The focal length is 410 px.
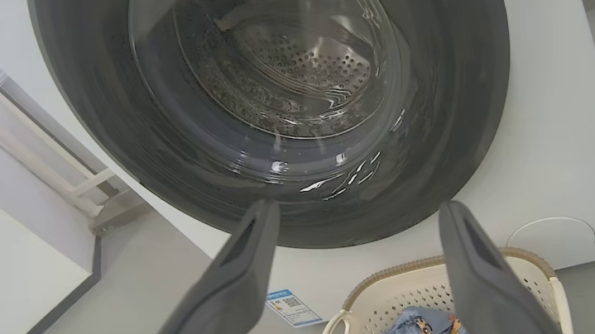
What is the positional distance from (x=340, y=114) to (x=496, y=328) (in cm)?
44.1

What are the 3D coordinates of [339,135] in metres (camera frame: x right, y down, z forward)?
(0.052, -0.039, 0.514)

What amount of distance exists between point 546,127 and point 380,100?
0.180 metres

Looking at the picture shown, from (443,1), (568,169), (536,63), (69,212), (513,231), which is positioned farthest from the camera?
(69,212)

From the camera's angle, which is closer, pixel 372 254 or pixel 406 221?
pixel 406 221

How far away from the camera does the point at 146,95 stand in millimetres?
502

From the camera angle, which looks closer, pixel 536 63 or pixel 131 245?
pixel 536 63

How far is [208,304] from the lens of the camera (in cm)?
7.7

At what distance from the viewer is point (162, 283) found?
4.416ft

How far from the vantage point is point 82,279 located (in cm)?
168.0

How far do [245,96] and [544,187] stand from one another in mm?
376

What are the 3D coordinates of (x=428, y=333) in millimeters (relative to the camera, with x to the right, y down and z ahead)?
(164, 212, 495)

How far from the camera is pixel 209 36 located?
0.471 meters

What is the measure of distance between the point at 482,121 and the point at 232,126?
0.310m

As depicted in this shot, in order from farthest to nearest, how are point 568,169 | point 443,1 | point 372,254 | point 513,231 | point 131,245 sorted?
point 131,245 → point 372,254 → point 513,231 → point 568,169 → point 443,1

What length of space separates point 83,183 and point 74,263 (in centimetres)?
57.6

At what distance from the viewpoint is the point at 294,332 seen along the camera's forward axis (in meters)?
0.798

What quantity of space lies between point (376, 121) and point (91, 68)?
0.320 meters

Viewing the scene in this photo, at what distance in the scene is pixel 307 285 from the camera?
667 mm

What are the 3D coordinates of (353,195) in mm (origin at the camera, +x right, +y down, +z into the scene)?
(67, 35, 488)

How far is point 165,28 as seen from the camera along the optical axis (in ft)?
1.516

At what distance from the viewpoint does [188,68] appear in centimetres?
49.9

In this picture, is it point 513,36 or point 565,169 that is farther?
point 565,169
